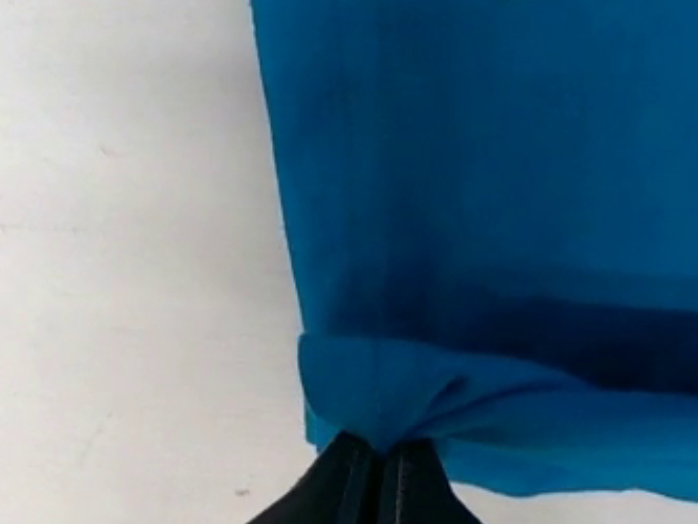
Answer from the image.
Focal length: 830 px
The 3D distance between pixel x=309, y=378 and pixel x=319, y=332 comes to 1 cm.
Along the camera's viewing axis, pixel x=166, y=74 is 15 cm out.
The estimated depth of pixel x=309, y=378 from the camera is 17 cm.
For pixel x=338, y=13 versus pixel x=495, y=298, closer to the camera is pixel x=338, y=13.
